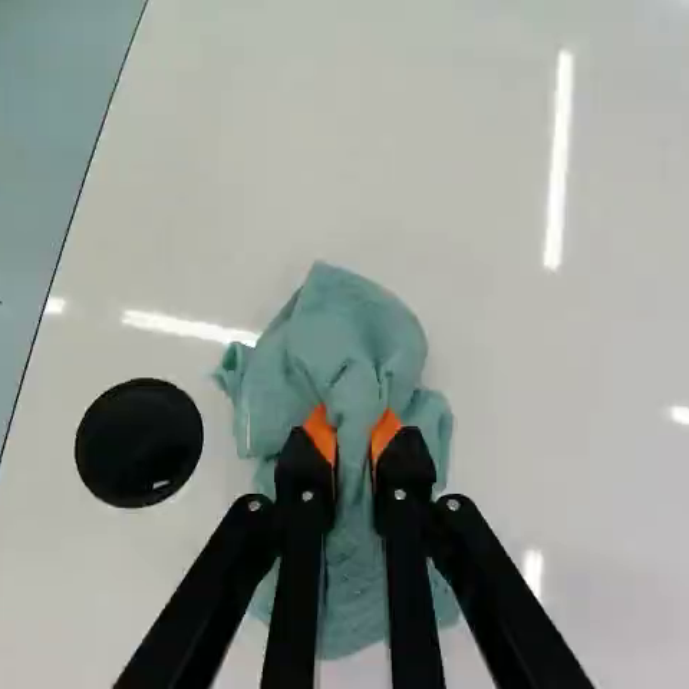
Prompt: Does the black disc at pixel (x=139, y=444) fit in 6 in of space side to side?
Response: Yes

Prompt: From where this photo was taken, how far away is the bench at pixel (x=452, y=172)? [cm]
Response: 28.8 cm

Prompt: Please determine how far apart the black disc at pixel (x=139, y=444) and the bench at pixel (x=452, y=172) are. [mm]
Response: 325 mm

